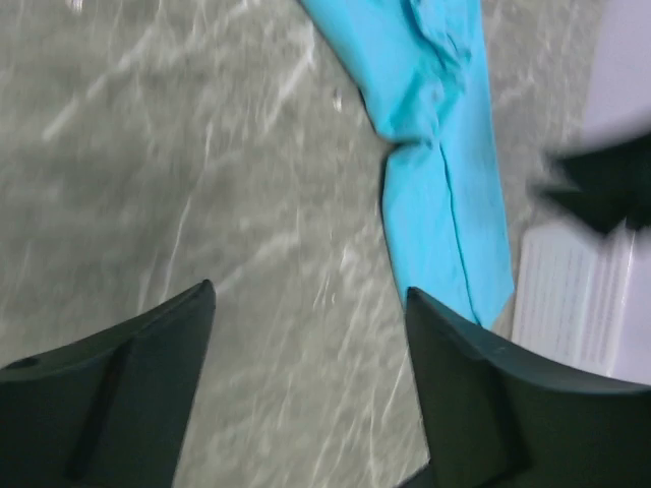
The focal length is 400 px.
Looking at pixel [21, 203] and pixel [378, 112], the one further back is pixel [378, 112].
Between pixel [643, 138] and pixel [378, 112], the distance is 21.3 centimetres.
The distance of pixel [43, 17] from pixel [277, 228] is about 17.0 centimetres.
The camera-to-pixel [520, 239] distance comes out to 59.4 centimetres.
